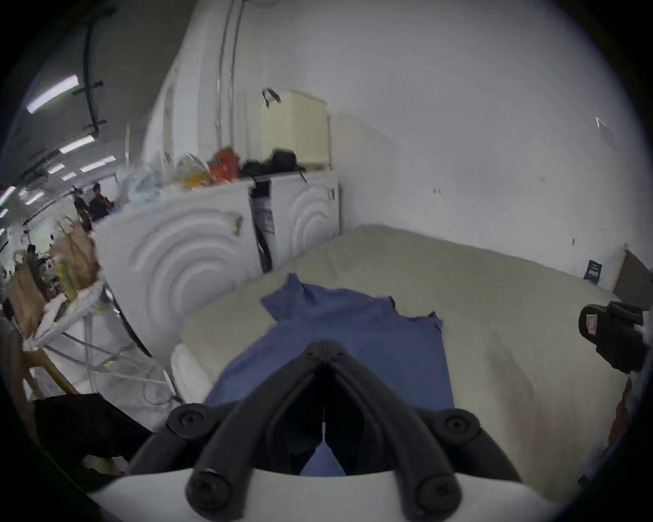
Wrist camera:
The estimated depth of pixel (286,133) from the camera is 0.855 m.
Between pixel (334,253) and pixel (210,113), the one more in the foreground is pixel (334,253).
The picture puts pixel (203,155) at a depth of 1.122 m.
From where the picture was taken, pixel (378,216) is about 1.218 m away.
